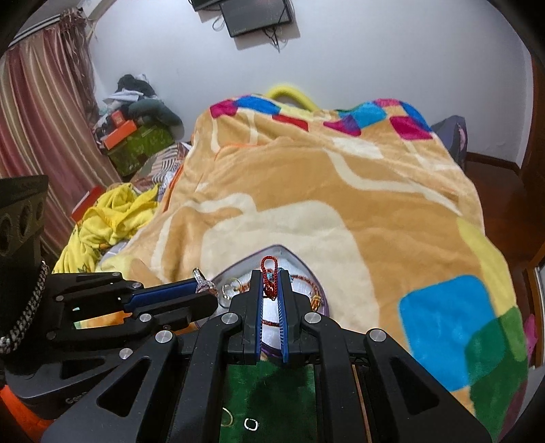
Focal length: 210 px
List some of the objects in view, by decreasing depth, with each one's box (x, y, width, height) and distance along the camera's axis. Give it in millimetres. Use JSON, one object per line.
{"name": "green box", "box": [107, 123, 67, 54], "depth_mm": 1316}
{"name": "orange box", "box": [104, 120, 33, 30], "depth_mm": 1169}
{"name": "orange box", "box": [111, 110, 15, 18], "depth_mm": 1084}
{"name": "yellow cloth", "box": [53, 183, 105, 90], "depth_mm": 520}
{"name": "colorful fleece blanket", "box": [103, 95, 425, 345], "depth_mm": 216}

